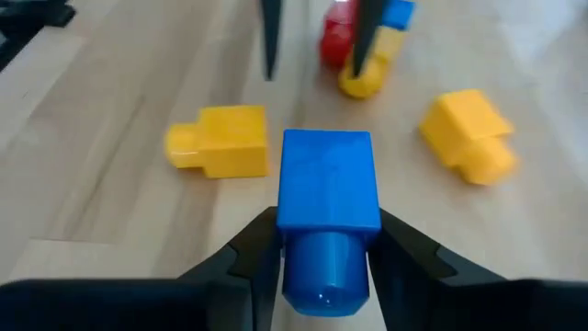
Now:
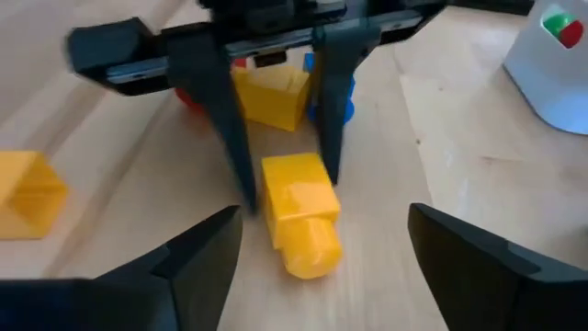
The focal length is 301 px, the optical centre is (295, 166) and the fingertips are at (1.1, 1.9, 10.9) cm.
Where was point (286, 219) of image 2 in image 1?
[476, 139]
